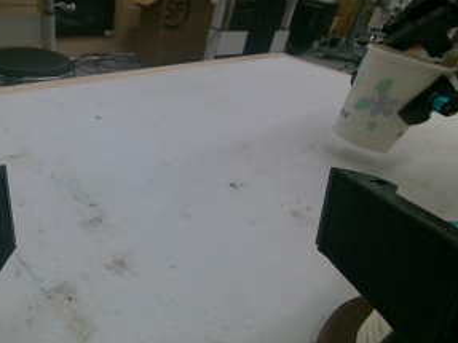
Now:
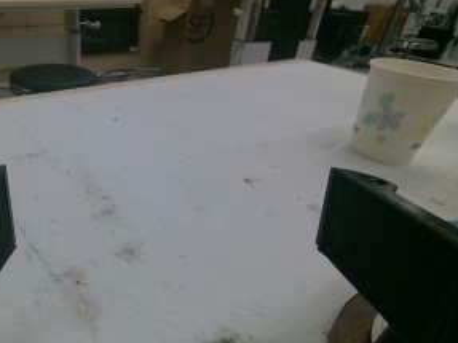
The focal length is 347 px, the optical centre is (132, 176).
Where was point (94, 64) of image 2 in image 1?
[69, 47]
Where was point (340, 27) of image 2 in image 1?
[312, 19]
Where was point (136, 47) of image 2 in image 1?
[112, 30]
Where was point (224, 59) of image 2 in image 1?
[200, 47]
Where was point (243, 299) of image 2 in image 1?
[233, 311]
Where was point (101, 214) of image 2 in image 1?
[89, 222]
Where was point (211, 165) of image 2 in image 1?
[196, 167]
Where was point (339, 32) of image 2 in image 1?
[310, 23]
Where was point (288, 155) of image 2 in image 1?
[269, 157]
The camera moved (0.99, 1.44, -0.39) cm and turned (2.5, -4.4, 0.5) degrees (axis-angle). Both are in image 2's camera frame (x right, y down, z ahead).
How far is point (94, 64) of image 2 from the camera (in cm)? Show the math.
Match in image 1: (69, 47)
Lens distortion: small
With the camera's turn undone = (69, 47) rotated by (-2.5, 4.4, -0.5) degrees = (96, 66)
Parallax in x = 96 - 94 = 2 px, too small to triangulate
Depth by eye ≈ 255.9 cm
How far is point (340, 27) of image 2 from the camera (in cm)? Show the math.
Match in image 1: (312, 19)
Lens distortion: small
With the camera's turn undone = (312, 19) rotated by (-2.5, 4.4, -0.5) degrees = (342, 29)
Parallax in x = 342 - 340 = 2 px, too small to triangulate
Depth by eye ≈ 362.0 cm
